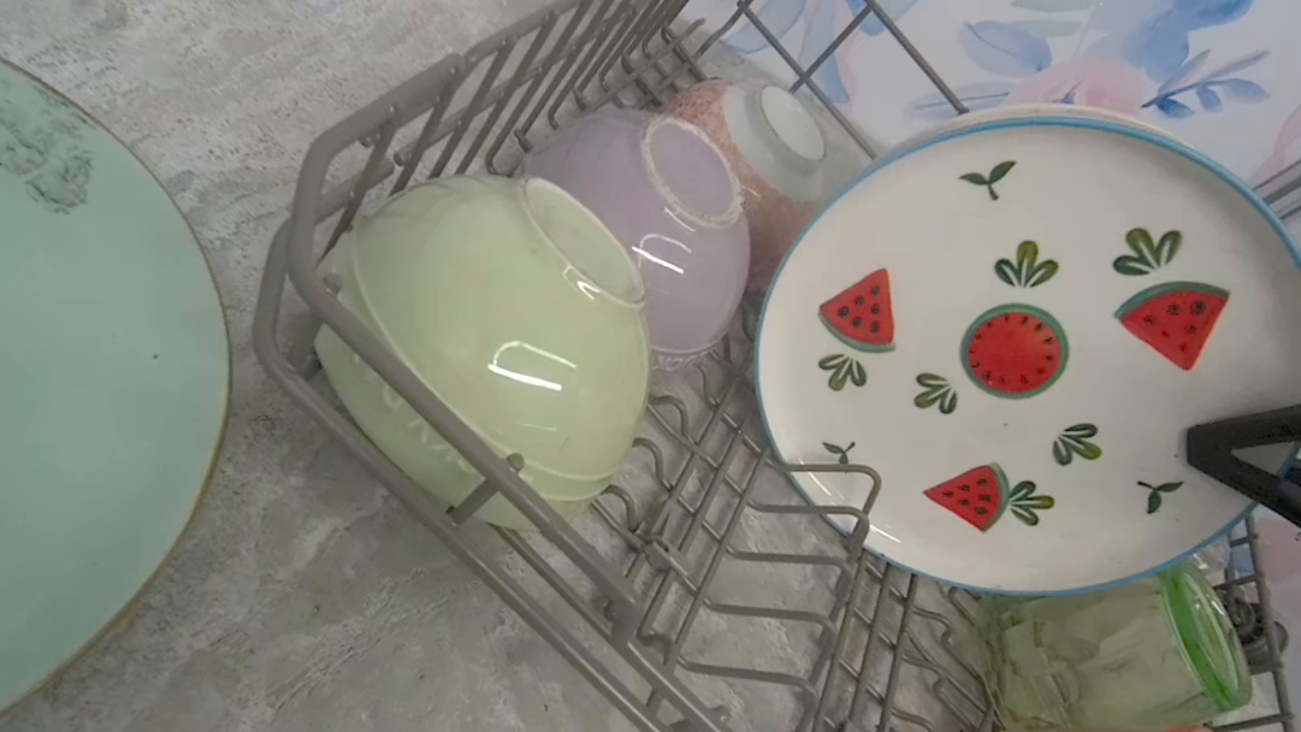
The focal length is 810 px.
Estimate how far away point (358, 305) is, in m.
0.22
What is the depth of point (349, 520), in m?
0.26
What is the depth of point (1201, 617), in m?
0.36
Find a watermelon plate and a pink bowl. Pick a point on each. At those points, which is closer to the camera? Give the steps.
Watermelon plate: pixel (1036, 348), depth ≈ 33.4 cm
Pink bowl: pixel (763, 161), depth ≈ 40.1 cm
Comparison: 33.4 < 40.1
Closer to the camera: watermelon plate
